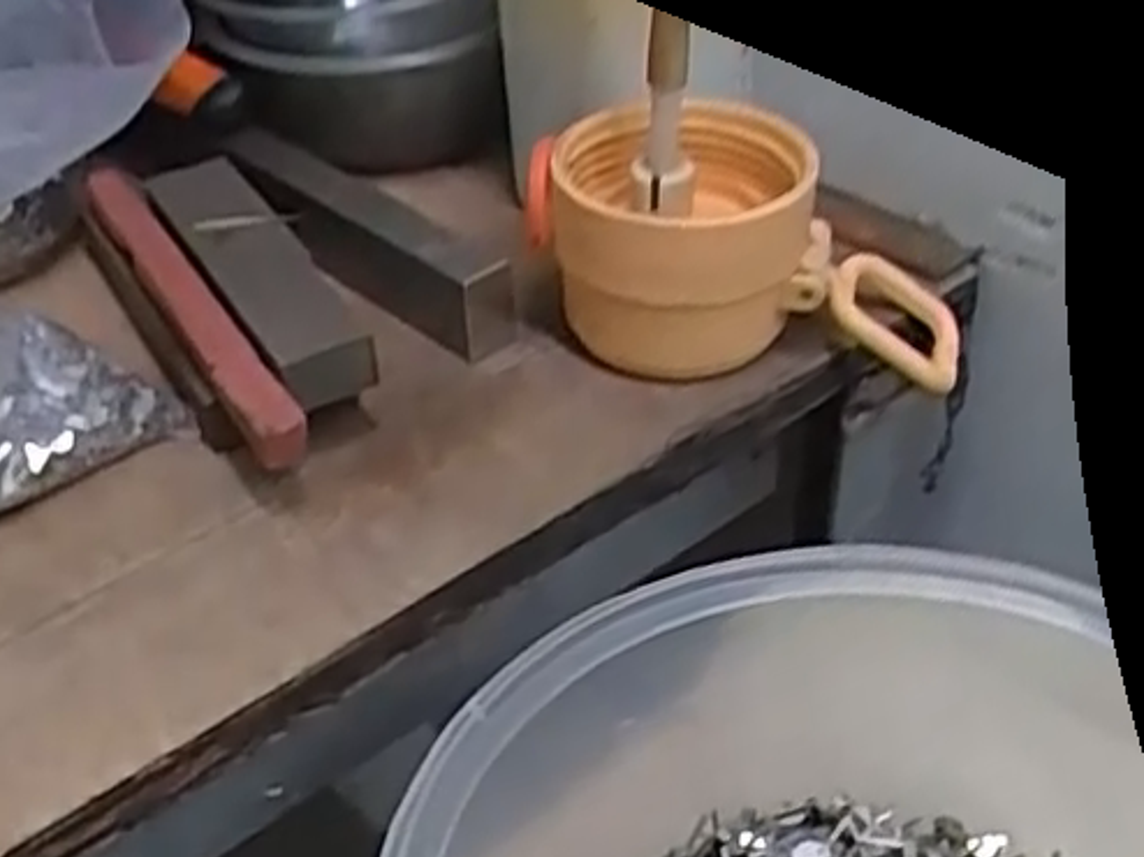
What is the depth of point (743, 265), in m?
0.328
